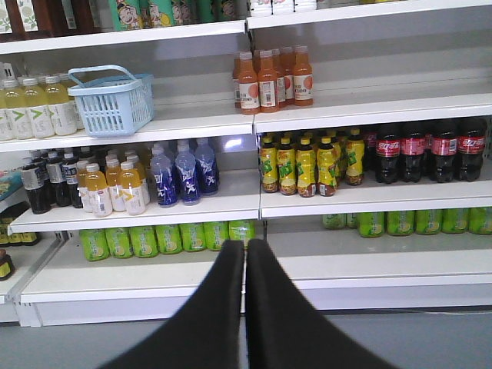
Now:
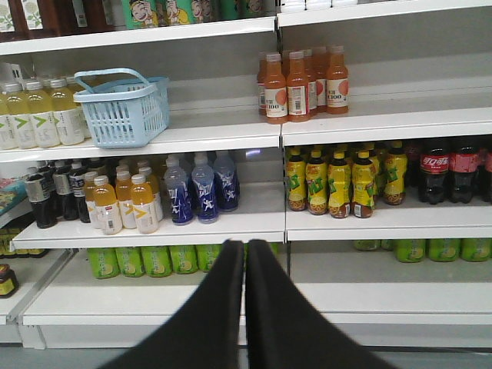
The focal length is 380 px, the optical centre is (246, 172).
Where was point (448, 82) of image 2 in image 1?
[400, 77]
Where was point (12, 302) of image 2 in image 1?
[10, 283]
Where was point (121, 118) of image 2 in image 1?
[111, 110]
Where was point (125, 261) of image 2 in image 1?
[115, 244]
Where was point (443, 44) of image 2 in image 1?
[394, 43]
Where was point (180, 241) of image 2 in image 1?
[166, 220]
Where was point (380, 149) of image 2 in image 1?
[341, 137]
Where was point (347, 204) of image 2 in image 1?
[313, 185]
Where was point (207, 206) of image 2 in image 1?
[190, 189]
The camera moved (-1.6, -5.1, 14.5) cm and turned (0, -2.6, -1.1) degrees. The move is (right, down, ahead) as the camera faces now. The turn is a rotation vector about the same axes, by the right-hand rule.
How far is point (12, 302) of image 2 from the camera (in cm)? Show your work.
In image 1: (10, 283)
Lens distortion: small
Without the rotation = (10, 283) rotated by (0, 2.6, 1.1) degrees = (31, 276)
Shift in y = 276 - 302 = -26 px
Pixels from centre = 276 - 172 = 104 px
Depth = (focal length * move down - pixels from centre * move ahead) / shift = (380 * (-5.1) - 104 * 14.5) / (-26) = (-1938 - 1508) / (-26) = -3446 / (-26) = 132.5 cm
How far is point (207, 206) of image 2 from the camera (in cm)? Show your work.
In image 1: (190, 189)
Lens distortion: small
Without the rotation = (190, 189) rotated by (0, 2.6, 1.1) degrees = (207, 188)
Shift in y = 188 - 206 = -18 px
Pixels from centre = 188 - 172 = 16 px
Depth = (focal length * move down - pixels from centre * move ahead) / shift = (380 * (-5.1) - 16 * 14.5) / (-18) = (-1938 - 232) / (-18) = -2170 / (-18) = 120.6 cm
